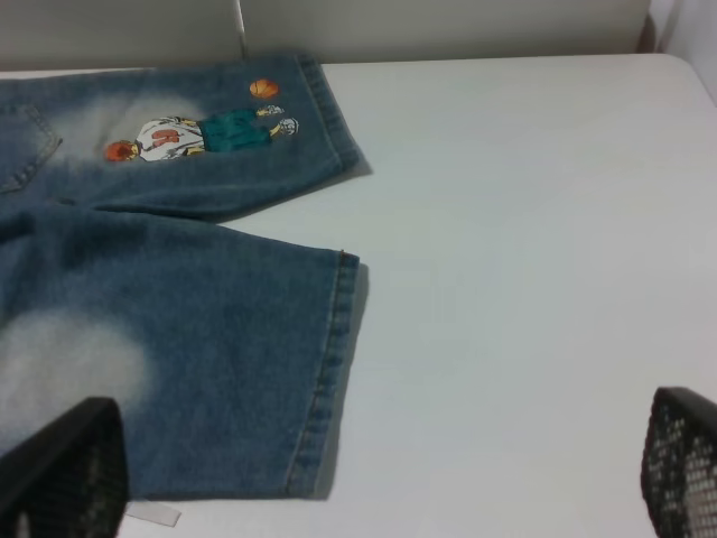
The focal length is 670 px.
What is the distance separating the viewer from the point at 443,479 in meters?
0.382

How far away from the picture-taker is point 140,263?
1.597 feet

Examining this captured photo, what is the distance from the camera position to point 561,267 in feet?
1.587

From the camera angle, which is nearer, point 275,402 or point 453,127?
point 275,402

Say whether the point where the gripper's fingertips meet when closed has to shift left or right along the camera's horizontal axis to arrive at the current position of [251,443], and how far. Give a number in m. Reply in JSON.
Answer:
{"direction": "left", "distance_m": 0.065}

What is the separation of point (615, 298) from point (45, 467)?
428mm

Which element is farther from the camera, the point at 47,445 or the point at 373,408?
the point at 373,408

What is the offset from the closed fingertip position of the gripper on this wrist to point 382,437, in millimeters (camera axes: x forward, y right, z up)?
(279, 11, -66)

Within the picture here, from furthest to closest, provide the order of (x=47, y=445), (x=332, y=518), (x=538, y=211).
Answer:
(x=538, y=211) > (x=332, y=518) > (x=47, y=445)

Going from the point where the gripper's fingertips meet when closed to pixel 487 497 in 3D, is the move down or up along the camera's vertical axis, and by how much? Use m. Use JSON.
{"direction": "down", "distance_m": 0.092}

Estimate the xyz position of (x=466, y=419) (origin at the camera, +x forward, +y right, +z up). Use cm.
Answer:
(40.6, 6.6, -8.7)

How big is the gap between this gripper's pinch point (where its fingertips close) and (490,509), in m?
0.277

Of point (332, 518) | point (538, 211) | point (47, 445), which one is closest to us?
point (47, 445)

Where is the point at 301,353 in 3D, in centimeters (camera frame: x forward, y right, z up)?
(43.5, -3.5, -5.1)

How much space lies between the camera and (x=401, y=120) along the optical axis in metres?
0.606

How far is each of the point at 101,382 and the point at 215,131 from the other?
26.5 cm

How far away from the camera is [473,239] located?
505mm

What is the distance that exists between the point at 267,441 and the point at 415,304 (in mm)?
139

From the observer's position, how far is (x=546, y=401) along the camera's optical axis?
41.2cm

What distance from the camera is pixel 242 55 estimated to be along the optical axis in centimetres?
71.4

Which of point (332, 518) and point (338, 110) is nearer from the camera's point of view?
point (332, 518)

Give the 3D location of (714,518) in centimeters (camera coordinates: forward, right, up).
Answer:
(10.4, 5.5, -3.7)

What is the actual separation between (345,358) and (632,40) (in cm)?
49.2

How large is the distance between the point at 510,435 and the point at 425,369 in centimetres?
6.6

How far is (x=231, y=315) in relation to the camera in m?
0.456

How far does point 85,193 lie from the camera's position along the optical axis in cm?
54.9

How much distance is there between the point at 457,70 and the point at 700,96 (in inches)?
8.66
